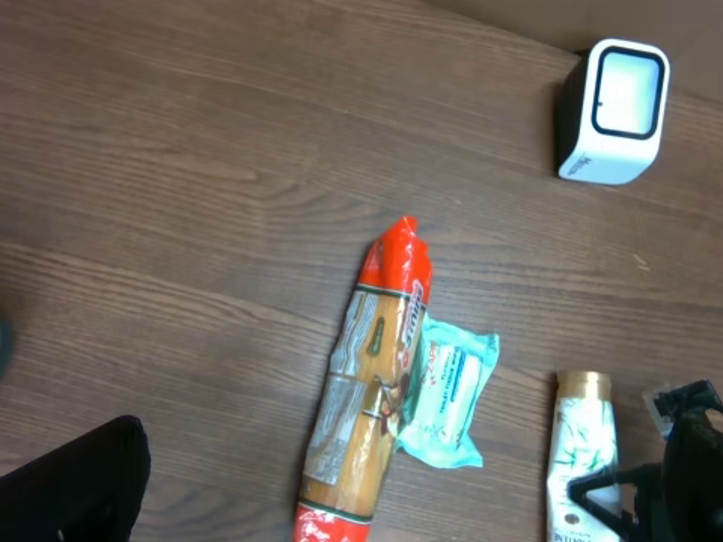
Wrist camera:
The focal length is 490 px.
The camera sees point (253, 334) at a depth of 0.445 meters.
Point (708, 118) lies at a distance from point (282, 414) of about 0.595 meters.
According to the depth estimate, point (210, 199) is 0.468 meters from the camera.
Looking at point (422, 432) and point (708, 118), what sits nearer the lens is point (422, 432).
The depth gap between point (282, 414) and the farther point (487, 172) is 0.075 meters.
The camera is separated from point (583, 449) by 0.412 meters.
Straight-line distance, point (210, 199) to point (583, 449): 0.406 meters.
